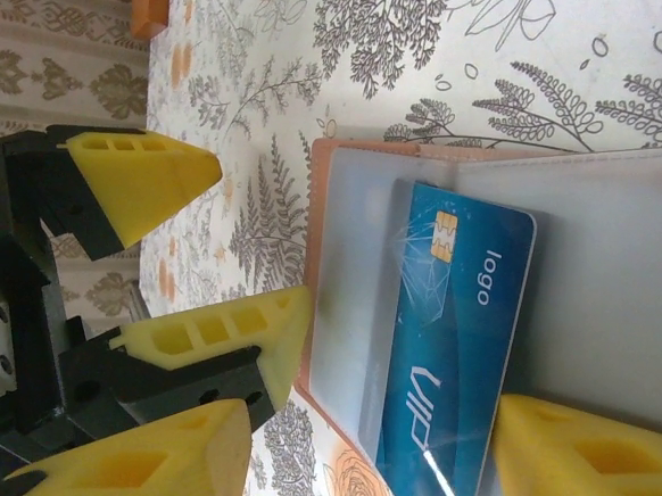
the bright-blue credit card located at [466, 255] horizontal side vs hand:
Right.
